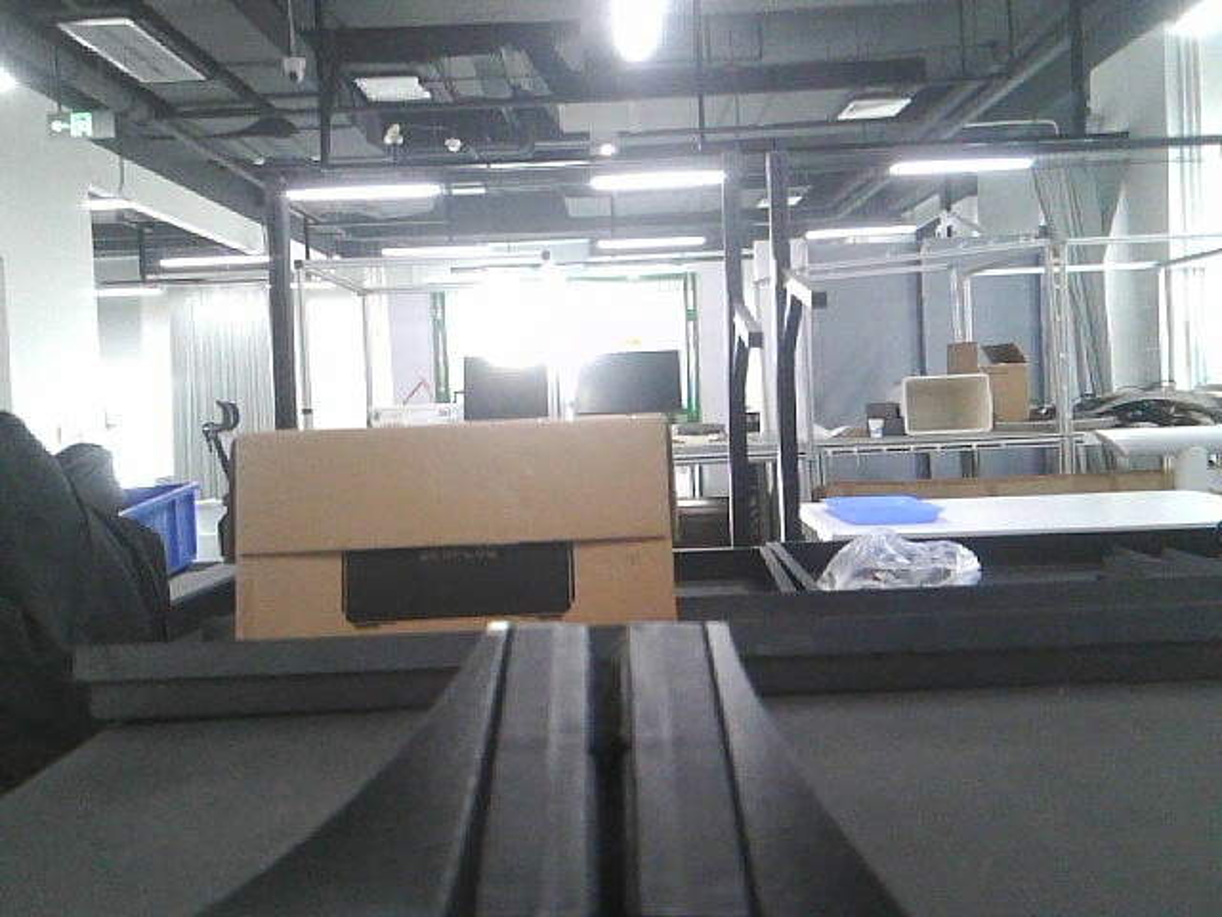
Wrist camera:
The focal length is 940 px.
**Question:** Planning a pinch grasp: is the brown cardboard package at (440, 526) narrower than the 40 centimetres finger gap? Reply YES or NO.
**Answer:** YES

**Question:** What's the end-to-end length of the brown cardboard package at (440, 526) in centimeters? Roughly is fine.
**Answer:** 47

